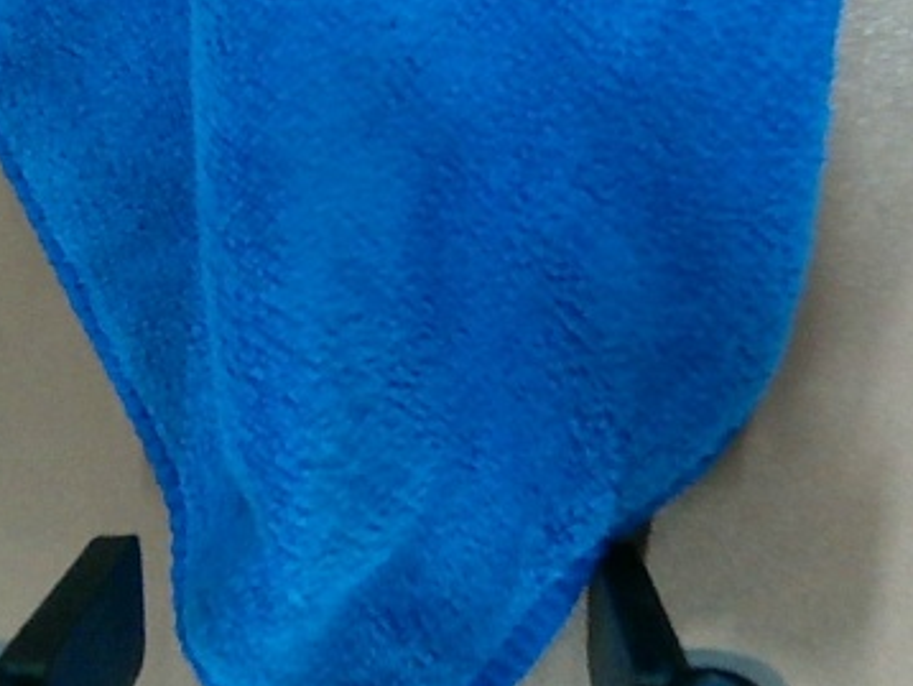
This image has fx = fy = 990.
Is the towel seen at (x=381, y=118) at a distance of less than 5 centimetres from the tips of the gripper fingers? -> nope
